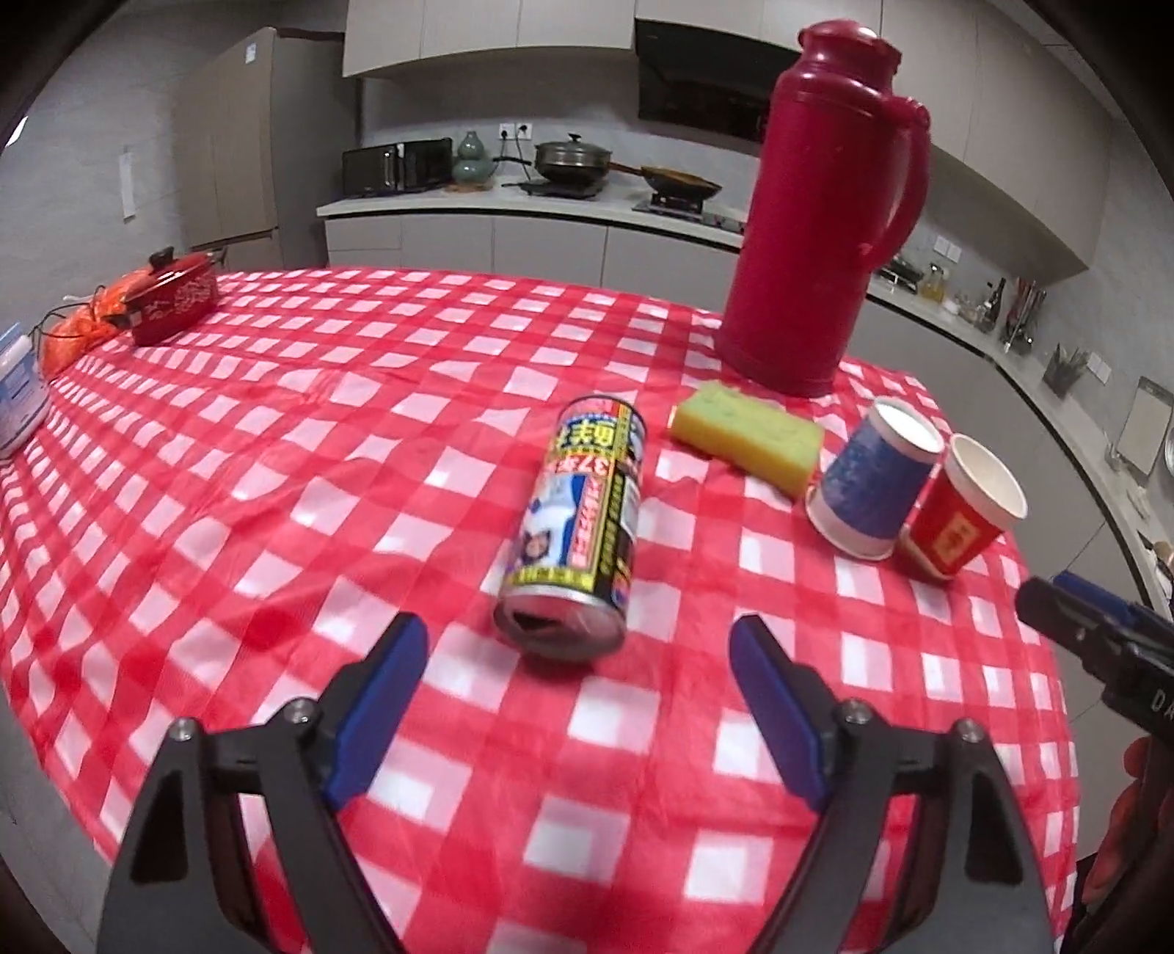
Question: In a selfie-style mirrored version of this photo, is the upside-down blue paper cup on the left side?
Answer: yes

Question: If the robot collected items in top-down order as shown in the photo, which of the tall red thermos or the upside-down blue paper cup would be collected earlier?
Answer: the tall red thermos

Question: Where should a robot be, right or left of the tall red thermos, to pull it away from the side edge of the picture it's nearest?
Answer: left

